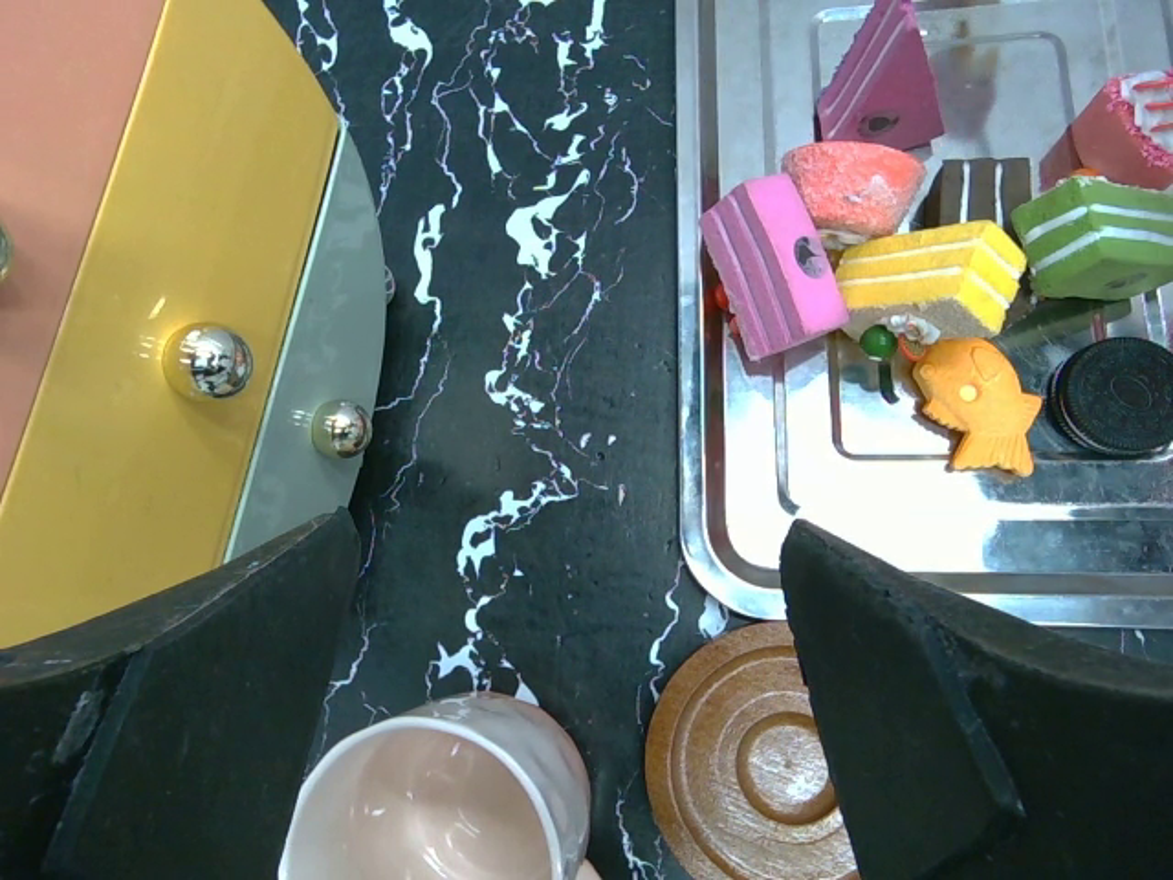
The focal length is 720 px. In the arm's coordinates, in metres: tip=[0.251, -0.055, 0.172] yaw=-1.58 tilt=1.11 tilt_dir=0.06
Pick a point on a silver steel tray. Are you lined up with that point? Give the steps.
Silver steel tray: pixel (792, 439)
Where the gripper would land if lowered vertically: (625, 577)
Error right in the image: about 0.071 m
Error up in the image: about 0.057 m
Image right, in the arm's axes = (cos(yaw), sin(yaw)) = (cos(-1.58), sin(-1.58)) = (-0.009, -1.000)
Image up, in the arm's axes = (-sin(yaw), cos(yaw)) = (1.000, -0.009)
Move = error right * image right + error up * image up = 0.071 * (-0.009, -1.000) + 0.057 * (1.000, -0.009) = (0.056, -0.072) m
Goal = tip + move = (0.251, -0.055) + (0.056, -0.072) = (0.307, -0.127) m
Distance to move = sqrt(0.056^2 + (-0.072)^2) = 0.091 m
Lined up (within 0.02 m)? 0.091 >= 0.02, so no
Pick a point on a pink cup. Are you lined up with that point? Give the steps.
Pink cup: pixel (466, 787)
Where the gripper would land if lowered vertically: (625, 577)
Error right in the image: about -0.065 m
Error up in the image: about -0.084 m
Image right, in the arm's axes = (cos(yaw), sin(yaw)) = (cos(-1.58), sin(-1.58)) = (-0.009, -1.000)
Image up, in the arm's axes = (-sin(yaw), cos(yaw)) = (1.000, -0.009)
Move = error right * image right + error up * image up = -0.065 * (-0.009, -1.000) + (-0.084) * (1.000, -0.009) = (-0.083, 0.066) m
Goal = tip + move = (0.251, -0.055) + (-0.083, 0.066) = (0.168, 0.011) m
Distance to move = sqrt((-0.083)^2 + 0.066^2) = 0.106 m
Lined up (within 0.02 m)? 0.106 >= 0.02, so no
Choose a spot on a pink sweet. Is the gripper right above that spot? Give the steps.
Pink sweet: pixel (759, 233)
Where the gripper would land if lowered vertically: (625, 577)
Error right in the image: about 0.058 m
Error up in the image: about 0.127 m
Image right, in the arm's axes = (cos(yaw), sin(yaw)) = (cos(-1.58), sin(-1.58)) = (-0.009, -1.000)
Image up, in the arm's axes = (-sin(yaw), cos(yaw)) = (1.000, -0.009)
Move = error right * image right + error up * image up = 0.058 * (-0.009, -1.000) + 0.127 * (1.000, -0.009) = (0.126, -0.059) m
Goal = tip + move = (0.251, -0.055) + (0.126, -0.059) = (0.377, -0.114) m
Distance to move = sqrt(0.126^2 + (-0.059)^2) = 0.139 m
Lined up (within 0.02 m)? 0.139 >= 0.02, so no
